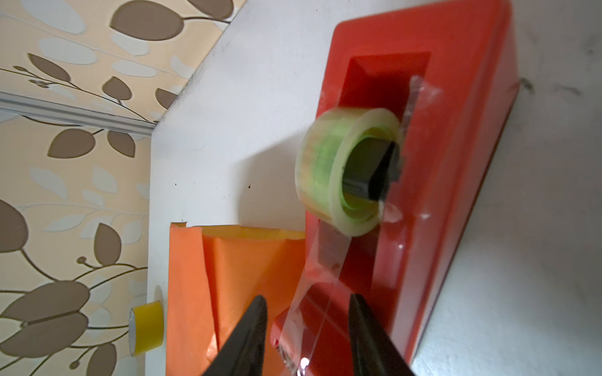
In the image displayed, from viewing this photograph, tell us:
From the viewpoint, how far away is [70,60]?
426mm

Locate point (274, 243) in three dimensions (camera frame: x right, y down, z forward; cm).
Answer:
(-1.6, 3.2, 13.6)

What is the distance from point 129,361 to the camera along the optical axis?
0.64 metres

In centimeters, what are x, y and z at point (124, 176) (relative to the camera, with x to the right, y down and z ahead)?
(-53.0, -3.4, 67.6)

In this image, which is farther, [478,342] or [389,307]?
[478,342]

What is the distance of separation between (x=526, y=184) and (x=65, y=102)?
34.08 inches

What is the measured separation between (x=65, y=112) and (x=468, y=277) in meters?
0.87

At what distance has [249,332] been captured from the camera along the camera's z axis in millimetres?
72

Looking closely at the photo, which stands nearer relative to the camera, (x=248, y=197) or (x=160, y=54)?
(x=248, y=197)

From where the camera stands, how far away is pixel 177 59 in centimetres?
43.1

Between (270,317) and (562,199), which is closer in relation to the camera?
(562,199)

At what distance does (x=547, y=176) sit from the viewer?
0.09m

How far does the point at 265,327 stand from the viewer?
0.279 feet

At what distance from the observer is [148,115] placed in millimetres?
661

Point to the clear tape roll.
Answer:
(326, 167)

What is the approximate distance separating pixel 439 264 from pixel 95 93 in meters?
0.75

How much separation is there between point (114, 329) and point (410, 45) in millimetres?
877

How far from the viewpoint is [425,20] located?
2.57 inches
